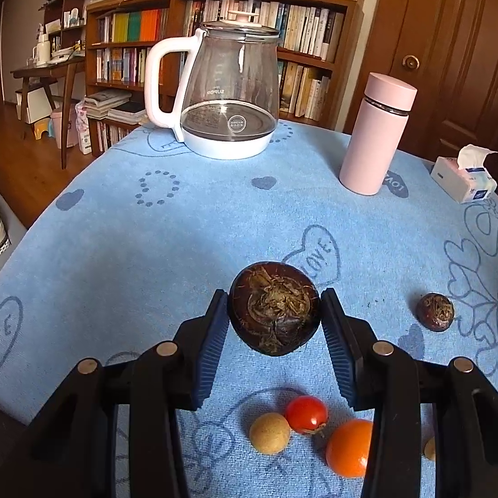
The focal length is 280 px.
Q1. Depth estimate for the pink flask, please.
(A) 3.9 inches
(B) 11.1 inches
(C) 2.3 inches
(D) 6.6 inches
A1. (B)

Q2. Let me know whether the dark brown round fruit at (273,301) exceeds 1 inch in width.
(A) No
(B) Yes
A2. (B)

Q3. Which is at a greater distance from the camera, the dark brown round fruit at (273,301) or the red tomato at (306,414)?
(A) the dark brown round fruit
(B) the red tomato
A3. (B)

